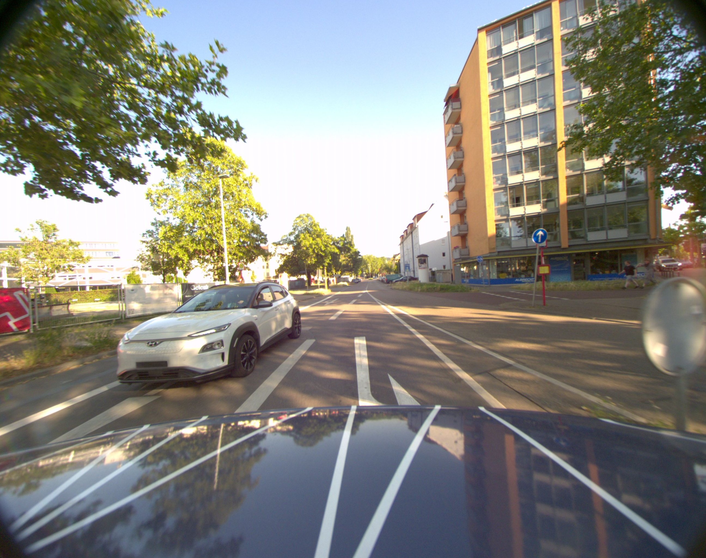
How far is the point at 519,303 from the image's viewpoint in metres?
12.5

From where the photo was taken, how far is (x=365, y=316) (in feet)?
33.8

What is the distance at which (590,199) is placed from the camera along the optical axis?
62.9 feet

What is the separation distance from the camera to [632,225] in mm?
18534

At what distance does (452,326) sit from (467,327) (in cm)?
44

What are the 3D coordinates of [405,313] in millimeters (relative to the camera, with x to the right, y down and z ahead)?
(2183, 1351, 10520)

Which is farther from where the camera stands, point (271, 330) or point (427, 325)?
point (427, 325)

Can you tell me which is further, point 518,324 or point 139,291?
point 139,291

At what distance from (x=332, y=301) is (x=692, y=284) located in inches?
879

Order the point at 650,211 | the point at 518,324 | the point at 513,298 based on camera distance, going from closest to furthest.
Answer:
the point at 518,324 < the point at 513,298 < the point at 650,211

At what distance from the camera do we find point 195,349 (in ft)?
10.8

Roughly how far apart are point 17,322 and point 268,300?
9.42 m

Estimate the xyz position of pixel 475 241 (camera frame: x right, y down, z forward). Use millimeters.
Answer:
(12803, -4233, 26105)

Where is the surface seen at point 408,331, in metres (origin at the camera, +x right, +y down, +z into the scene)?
(1.55, 1.41, 7.05)

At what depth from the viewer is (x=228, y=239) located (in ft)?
62.2

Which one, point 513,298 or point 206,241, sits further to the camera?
point 206,241

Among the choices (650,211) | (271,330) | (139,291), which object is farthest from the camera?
(650,211)

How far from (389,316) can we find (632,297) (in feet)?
39.4

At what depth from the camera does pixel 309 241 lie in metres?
30.8

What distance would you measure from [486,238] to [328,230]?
17950 millimetres

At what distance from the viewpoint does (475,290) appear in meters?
19.4

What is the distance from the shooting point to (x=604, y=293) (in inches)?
548

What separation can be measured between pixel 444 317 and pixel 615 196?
20220mm
